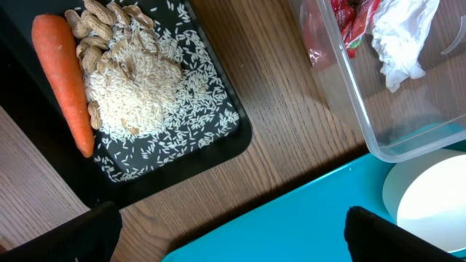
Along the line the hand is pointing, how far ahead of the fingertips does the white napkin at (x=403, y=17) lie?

15.6 centimeters

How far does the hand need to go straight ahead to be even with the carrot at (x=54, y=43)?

14.0 centimeters

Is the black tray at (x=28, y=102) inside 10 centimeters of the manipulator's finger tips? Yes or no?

no

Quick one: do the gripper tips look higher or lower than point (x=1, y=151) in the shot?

lower

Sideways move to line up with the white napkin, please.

14.7 centimeters to the right

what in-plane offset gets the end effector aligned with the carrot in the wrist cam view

15.2 centimeters to the left / 5.2 centimeters up

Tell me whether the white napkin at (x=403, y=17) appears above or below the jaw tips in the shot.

above

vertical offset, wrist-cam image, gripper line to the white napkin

7.2 centimeters up

